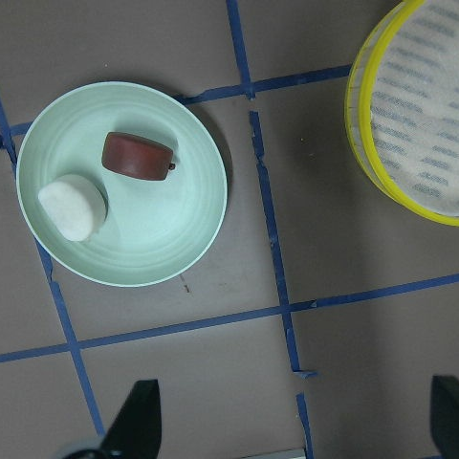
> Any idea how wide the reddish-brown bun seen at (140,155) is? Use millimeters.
37
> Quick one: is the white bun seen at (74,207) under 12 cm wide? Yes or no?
Yes
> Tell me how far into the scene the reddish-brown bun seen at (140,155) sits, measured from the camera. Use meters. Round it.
0.40
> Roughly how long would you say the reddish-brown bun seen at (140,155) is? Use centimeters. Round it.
7
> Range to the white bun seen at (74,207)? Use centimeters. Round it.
41
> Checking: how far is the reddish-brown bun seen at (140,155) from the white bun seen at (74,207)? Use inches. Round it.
3
